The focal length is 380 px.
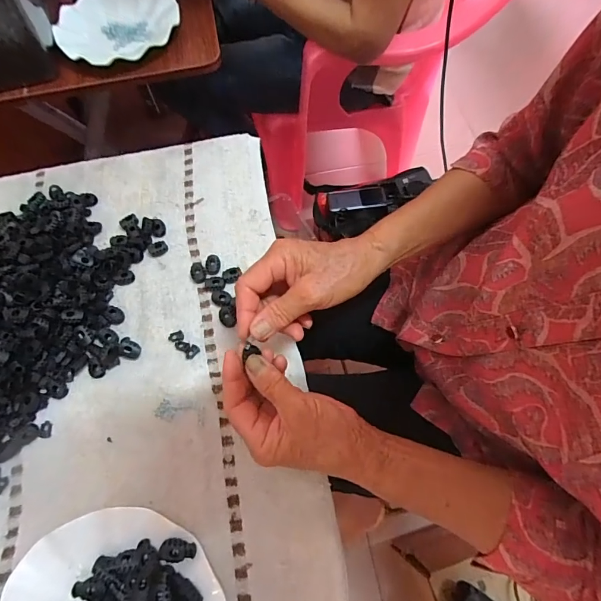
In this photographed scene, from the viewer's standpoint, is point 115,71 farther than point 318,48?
No

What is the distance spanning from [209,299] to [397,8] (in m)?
0.472

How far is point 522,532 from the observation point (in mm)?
297

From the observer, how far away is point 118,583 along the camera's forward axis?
0.992ft

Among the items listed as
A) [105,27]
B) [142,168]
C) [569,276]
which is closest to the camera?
[569,276]

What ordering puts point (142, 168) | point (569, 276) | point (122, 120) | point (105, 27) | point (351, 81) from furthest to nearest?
point (122, 120), point (351, 81), point (105, 27), point (142, 168), point (569, 276)

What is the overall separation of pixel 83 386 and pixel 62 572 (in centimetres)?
15.6

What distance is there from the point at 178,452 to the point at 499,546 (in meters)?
0.274

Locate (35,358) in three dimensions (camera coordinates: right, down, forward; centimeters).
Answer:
(-26.7, 5.7, 36.5)

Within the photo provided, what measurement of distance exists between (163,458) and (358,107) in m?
0.728

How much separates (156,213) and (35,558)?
0.354 meters

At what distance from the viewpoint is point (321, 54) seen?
0.579 meters

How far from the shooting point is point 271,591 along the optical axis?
1.030ft

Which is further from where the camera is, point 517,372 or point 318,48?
point 318,48

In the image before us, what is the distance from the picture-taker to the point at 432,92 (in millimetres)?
844

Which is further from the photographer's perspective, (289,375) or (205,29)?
(205,29)

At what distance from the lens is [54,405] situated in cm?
37.1

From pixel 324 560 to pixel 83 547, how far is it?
20.3 centimetres

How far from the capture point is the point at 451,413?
15.82 inches

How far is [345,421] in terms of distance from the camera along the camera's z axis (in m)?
0.299

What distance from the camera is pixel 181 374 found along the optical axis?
15.09 inches

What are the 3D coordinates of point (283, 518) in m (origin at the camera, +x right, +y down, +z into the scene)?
(-0.016, 0.188, 0.333)

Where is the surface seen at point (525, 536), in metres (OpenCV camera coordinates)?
(0.165, 0.174, 0.296)
